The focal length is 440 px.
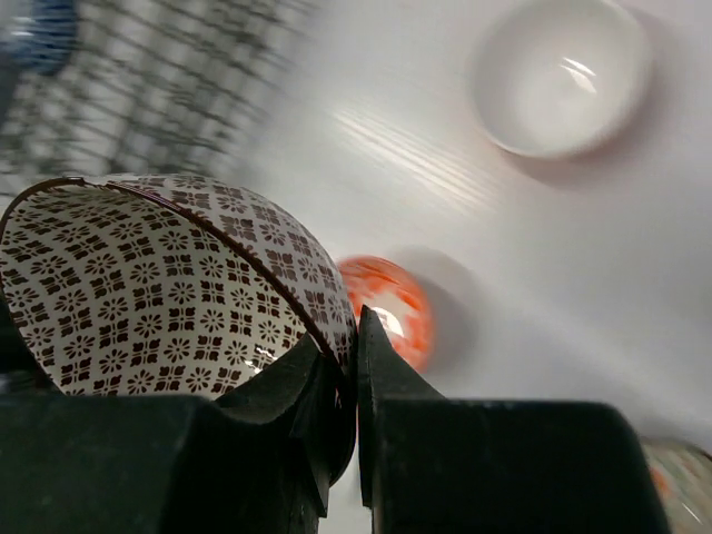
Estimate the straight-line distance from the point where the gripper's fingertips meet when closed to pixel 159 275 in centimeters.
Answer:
7.2

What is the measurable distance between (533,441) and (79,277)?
0.157m

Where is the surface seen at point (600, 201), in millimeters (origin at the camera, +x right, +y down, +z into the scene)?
(185, -49, 341)

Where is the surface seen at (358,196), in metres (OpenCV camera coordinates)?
(-0.006, -0.066, 0.421)

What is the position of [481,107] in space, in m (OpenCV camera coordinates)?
(0.092, -0.124, 0.343)

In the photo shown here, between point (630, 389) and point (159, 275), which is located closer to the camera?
point (159, 275)

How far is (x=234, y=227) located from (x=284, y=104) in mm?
391

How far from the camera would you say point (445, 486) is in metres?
0.030

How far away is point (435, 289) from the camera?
0.392 metres

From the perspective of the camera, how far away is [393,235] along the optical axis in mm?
407

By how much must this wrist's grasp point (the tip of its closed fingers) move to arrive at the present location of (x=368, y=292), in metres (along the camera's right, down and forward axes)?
(0.009, 0.006, 0.251)

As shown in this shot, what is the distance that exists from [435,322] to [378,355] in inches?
11.82

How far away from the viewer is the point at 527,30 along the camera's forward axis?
1.095ft

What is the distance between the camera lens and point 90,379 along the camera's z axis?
153 mm

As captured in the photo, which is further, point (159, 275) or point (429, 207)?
point (429, 207)

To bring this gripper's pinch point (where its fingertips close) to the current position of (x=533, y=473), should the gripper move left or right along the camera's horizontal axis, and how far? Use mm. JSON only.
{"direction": "right", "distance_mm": 17}

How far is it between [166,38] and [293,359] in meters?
0.555

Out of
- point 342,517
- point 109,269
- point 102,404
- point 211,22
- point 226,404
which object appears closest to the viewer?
point 102,404

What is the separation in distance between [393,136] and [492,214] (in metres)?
0.117

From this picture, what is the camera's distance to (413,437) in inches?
1.25

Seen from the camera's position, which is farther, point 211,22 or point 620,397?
point 211,22

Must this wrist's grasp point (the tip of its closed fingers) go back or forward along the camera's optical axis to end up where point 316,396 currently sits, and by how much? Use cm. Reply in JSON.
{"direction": "back", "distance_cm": 7.0}

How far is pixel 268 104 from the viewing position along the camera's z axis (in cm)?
46.0

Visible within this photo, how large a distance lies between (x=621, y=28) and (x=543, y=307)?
0.682ft

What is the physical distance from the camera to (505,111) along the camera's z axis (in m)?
0.352

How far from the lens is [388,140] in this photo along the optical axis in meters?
0.408

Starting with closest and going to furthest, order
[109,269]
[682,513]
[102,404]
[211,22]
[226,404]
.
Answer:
[102,404]
[226,404]
[109,269]
[682,513]
[211,22]
